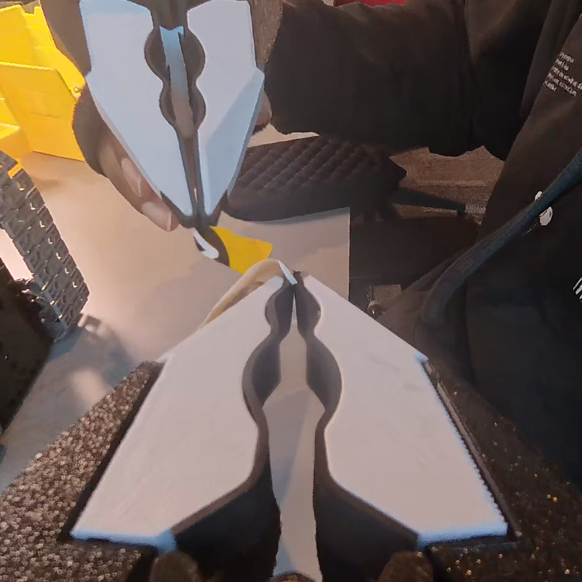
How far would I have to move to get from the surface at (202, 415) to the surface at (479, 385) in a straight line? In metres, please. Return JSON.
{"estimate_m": 0.149}
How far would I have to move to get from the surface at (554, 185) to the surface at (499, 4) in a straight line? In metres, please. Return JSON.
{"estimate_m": 0.205}
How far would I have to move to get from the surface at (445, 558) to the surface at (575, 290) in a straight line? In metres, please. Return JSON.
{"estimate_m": 0.156}
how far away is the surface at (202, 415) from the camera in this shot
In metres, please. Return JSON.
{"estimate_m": 0.082}
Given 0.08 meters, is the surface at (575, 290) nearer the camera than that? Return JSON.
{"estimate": false}
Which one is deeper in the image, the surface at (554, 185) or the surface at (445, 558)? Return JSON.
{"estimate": "surface at (554, 185)"}
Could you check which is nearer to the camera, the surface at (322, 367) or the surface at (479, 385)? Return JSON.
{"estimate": "surface at (322, 367)"}
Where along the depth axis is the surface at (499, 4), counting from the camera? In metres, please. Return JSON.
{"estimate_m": 0.324}
